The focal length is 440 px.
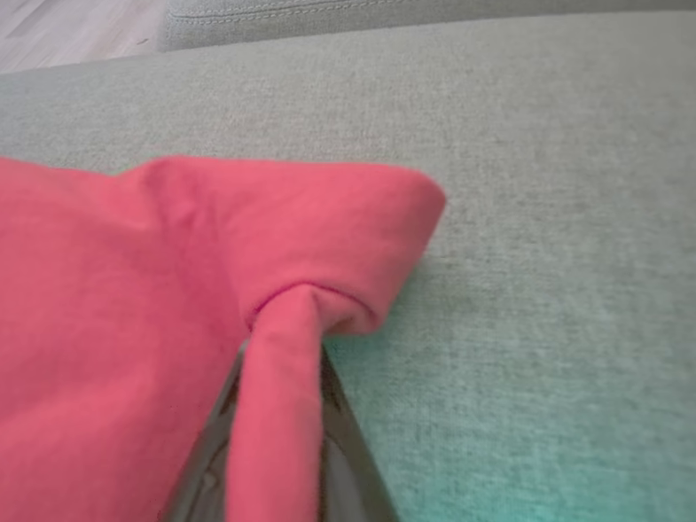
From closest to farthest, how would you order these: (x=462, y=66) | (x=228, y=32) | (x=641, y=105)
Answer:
(x=641, y=105), (x=462, y=66), (x=228, y=32)

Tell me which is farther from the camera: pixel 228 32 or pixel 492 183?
pixel 228 32

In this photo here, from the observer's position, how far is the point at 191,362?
8.8cm

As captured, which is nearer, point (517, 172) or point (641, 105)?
point (517, 172)

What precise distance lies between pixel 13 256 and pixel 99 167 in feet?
0.258

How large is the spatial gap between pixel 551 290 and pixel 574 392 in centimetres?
2.6

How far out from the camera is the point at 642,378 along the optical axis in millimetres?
95

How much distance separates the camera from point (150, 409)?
0.077 meters

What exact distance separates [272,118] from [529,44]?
114 mm

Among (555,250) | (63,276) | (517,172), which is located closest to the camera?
(63,276)

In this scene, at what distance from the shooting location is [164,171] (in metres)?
0.113

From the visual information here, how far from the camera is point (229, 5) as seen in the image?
37.6cm

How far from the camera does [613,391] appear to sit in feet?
0.306

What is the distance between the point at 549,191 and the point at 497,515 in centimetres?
8.8

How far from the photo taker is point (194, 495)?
0.057m

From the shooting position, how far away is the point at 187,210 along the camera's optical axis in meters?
0.106

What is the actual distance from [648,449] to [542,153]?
0.088 metres

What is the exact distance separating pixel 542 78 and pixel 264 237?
135 mm

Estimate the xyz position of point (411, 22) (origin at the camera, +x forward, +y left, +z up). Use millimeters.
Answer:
(362, -46, 179)

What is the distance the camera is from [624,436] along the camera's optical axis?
8.7 cm

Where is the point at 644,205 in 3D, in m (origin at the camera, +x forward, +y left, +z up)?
(0.127, -0.076, 0.014)

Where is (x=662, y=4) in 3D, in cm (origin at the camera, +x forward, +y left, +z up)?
(34.9, -21.5, 17.6)

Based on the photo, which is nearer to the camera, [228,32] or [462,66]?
[462,66]
